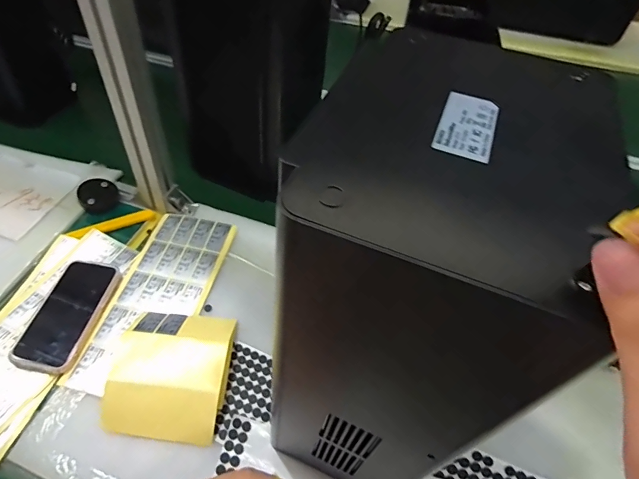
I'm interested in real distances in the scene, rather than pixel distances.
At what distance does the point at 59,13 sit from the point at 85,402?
856 millimetres

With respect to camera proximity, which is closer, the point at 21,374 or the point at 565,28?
the point at 21,374

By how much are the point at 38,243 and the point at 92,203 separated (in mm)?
94

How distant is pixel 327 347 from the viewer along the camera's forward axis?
43.2 cm

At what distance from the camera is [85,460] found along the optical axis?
1.298ft

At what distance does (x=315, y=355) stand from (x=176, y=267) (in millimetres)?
245

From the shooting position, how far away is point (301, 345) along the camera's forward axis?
1.411ft

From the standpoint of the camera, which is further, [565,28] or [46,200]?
[565,28]

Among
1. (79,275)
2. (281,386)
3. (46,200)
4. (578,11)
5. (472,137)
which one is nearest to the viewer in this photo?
(472,137)

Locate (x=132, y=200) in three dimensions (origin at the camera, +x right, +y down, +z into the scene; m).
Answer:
(-0.297, -0.062, 0.618)

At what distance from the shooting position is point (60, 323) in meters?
0.474

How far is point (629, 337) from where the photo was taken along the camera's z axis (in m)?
0.124

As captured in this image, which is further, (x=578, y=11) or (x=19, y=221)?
(x=578, y=11)

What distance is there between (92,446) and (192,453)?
0.106m

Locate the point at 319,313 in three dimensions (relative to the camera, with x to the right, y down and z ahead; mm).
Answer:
(-1, 80, 435)

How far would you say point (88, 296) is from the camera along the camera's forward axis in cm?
49.8

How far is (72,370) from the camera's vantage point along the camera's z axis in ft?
1.463

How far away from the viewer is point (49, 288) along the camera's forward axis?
0.511 m

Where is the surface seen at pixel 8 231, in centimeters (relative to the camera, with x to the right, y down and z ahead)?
(-45.1, -1.2, 55.3)

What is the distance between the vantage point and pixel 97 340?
18.52 inches

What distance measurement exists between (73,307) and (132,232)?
143mm

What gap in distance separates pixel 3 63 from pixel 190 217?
70.3 centimetres

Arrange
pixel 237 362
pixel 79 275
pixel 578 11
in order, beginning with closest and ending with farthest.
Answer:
pixel 237 362 < pixel 79 275 < pixel 578 11
